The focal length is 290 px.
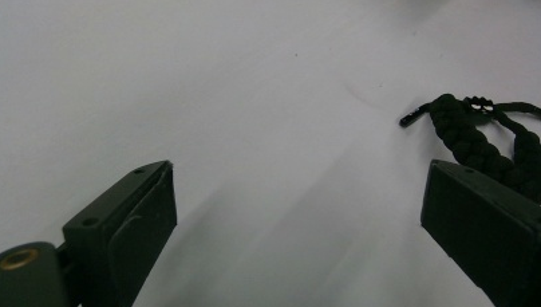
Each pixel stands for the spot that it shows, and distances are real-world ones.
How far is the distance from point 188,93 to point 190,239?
2.88 inches

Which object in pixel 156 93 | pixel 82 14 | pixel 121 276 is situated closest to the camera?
pixel 121 276

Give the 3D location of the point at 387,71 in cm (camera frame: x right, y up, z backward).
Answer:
(6.7, 4.7, -16.6)

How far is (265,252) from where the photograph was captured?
0.373ft

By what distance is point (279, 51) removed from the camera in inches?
6.52

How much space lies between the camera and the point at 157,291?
4.08 inches

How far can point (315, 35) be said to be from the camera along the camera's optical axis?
17.4 centimetres

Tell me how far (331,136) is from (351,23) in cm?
8.6

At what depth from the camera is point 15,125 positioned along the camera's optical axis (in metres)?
0.130

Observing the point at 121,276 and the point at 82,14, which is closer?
the point at 121,276

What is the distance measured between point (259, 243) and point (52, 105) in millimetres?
117

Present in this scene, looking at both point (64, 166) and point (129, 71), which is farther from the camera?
point (129, 71)

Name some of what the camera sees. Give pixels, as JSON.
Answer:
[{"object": "cord", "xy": [489, 137]}]

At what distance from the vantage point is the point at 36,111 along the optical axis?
0.134m

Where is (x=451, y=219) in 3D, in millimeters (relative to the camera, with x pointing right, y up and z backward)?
(50, -18, -79)

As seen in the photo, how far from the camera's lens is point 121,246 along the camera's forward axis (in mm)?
62

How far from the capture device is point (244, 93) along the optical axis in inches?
5.89

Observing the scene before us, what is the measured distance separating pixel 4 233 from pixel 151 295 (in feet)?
0.203
